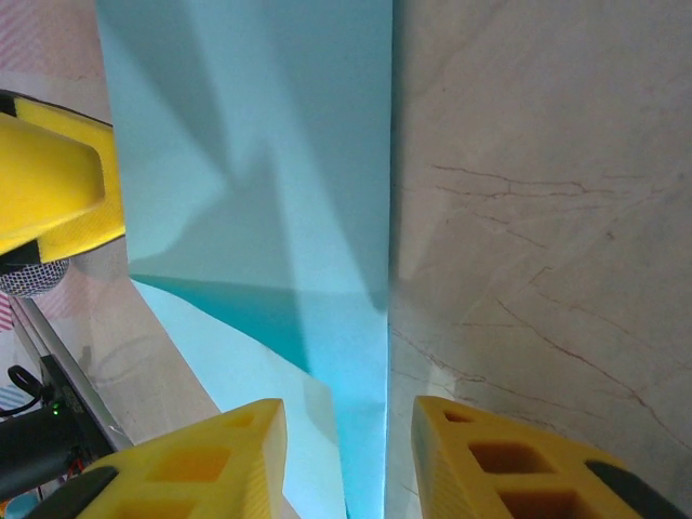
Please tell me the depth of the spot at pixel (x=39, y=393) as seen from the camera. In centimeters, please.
The depth is 41 cm.
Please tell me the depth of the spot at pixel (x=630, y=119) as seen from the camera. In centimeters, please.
The depth is 7 cm.
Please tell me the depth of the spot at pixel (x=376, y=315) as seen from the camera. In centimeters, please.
The depth is 11 cm.
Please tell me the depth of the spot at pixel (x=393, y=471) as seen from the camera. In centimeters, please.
The depth is 12 cm.
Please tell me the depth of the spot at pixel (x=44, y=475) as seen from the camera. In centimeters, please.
The depth is 35 cm.
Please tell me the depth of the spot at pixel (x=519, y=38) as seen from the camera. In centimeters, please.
The depth is 8 cm.
